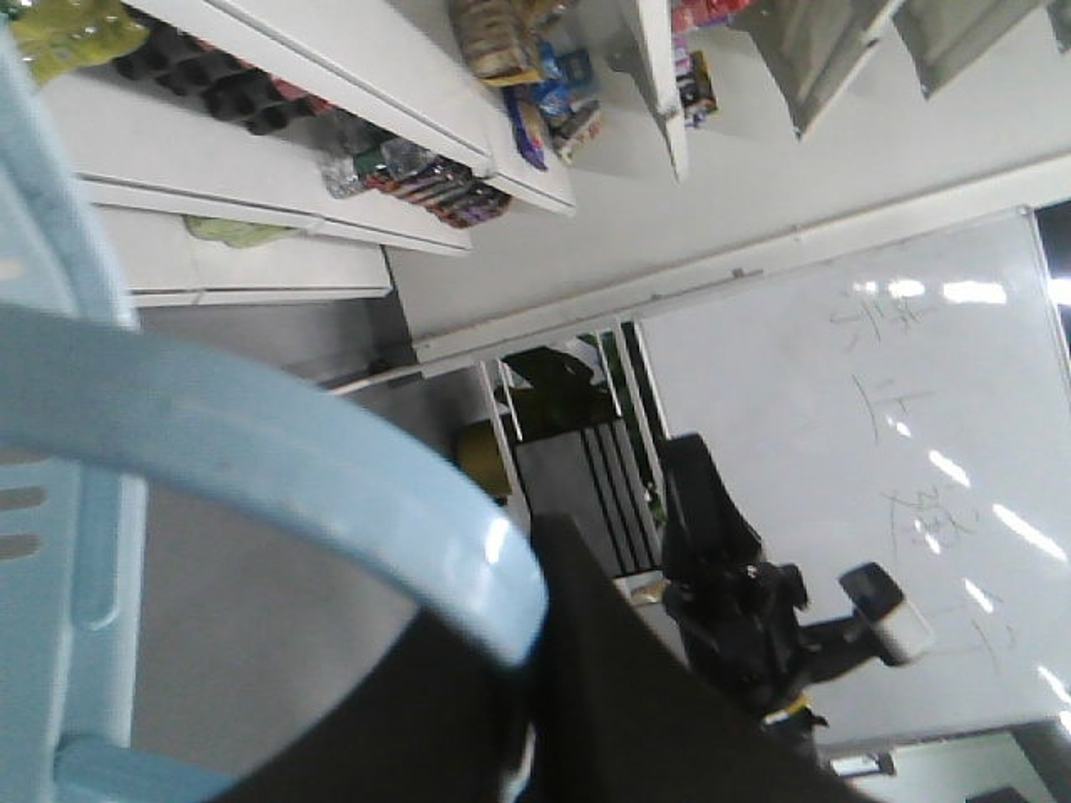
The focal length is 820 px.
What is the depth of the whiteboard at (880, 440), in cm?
193.7
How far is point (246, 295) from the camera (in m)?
1.539
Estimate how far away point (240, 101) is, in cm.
107.1
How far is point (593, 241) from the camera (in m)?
2.308
